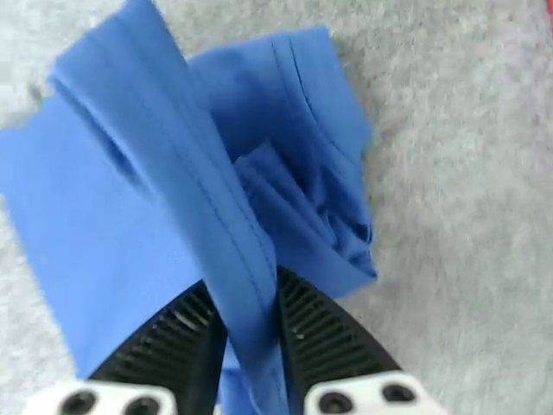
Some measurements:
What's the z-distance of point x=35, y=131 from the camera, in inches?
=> I'd say 7.2 in.
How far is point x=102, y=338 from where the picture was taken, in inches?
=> Its depth is about 7.9 in.
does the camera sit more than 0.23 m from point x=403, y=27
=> No
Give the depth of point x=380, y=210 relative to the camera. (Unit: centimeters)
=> It's 19.7 cm away.
